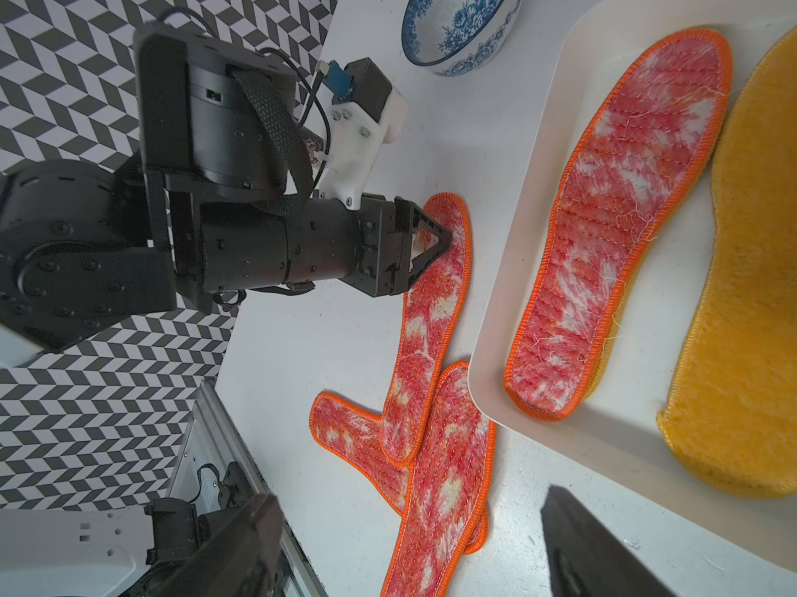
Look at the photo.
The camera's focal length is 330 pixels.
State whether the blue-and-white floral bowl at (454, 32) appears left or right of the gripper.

Right

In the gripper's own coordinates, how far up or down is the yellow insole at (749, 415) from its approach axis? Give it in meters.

Down 0.032m

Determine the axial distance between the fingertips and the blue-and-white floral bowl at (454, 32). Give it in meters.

0.358m

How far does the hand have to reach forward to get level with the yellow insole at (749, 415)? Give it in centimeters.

6.8cm

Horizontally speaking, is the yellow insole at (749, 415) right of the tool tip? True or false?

True

